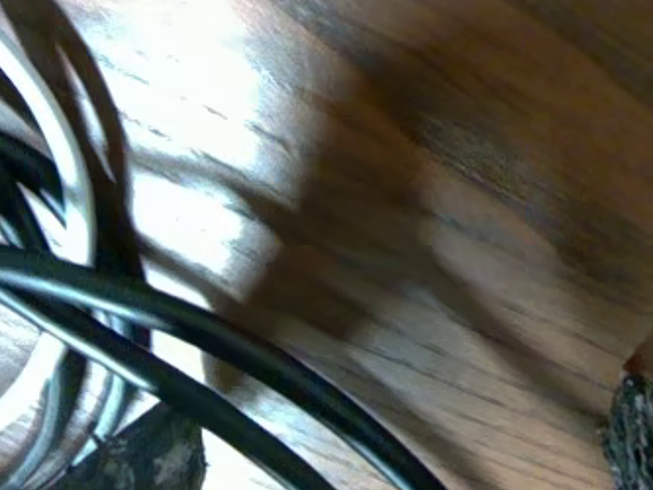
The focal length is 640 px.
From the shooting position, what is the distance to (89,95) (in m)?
0.086

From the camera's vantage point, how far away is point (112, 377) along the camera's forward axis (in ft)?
0.342

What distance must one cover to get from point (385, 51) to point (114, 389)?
0.067m

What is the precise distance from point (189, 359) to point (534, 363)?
5.3 centimetres

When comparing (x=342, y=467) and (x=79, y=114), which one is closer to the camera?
(x=79, y=114)

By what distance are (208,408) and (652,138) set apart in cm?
6.7

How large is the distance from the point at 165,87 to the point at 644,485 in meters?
0.079

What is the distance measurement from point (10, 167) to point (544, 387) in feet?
0.274

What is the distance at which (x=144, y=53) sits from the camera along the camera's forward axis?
82 millimetres

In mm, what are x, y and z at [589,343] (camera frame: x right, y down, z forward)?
(39, 15, 91)

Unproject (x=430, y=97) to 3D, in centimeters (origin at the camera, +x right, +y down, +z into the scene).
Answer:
(1.3, -1.9, 7.8)

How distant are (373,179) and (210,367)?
0.042m

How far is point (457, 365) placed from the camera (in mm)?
97

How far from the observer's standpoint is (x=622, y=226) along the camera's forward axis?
8.1 centimetres

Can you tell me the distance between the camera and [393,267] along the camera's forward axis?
9.1cm

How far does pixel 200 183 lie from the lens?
8.9 centimetres

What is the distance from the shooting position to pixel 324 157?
84 mm

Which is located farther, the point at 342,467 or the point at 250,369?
the point at 342,467

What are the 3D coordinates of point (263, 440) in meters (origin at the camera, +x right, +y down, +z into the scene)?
(-0.008, 0.027, 0.089)

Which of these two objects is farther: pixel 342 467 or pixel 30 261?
pixel 342 467

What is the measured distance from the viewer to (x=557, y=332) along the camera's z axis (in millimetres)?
91
